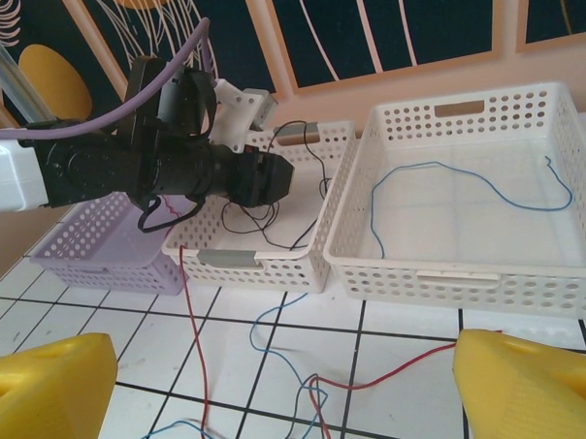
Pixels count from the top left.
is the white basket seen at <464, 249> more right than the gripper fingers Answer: Yep.
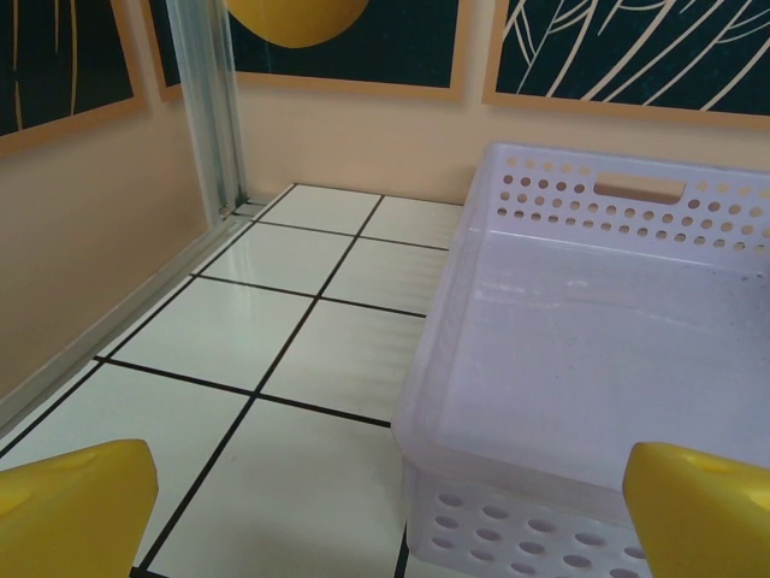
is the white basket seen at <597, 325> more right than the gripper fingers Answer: Yep.
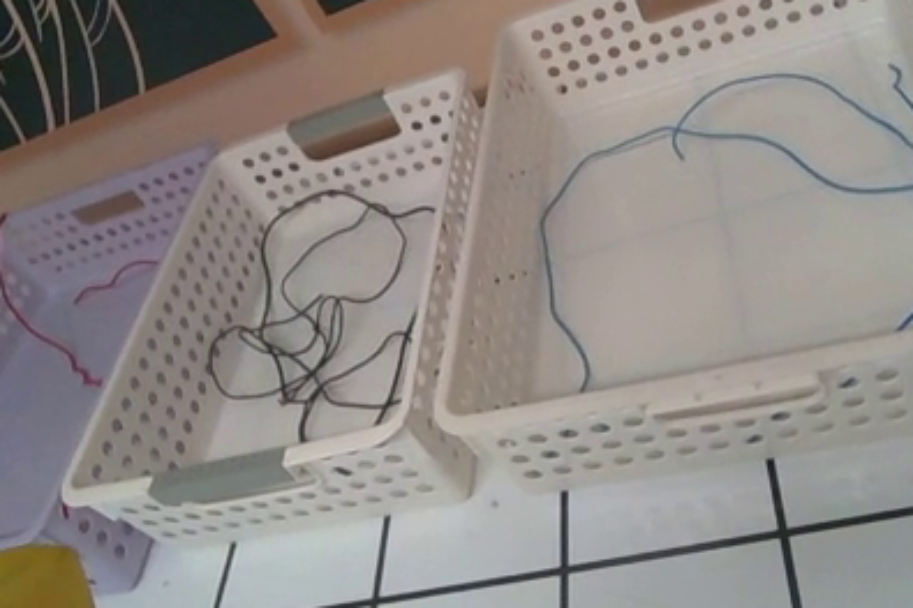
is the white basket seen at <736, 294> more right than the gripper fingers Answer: Yep.
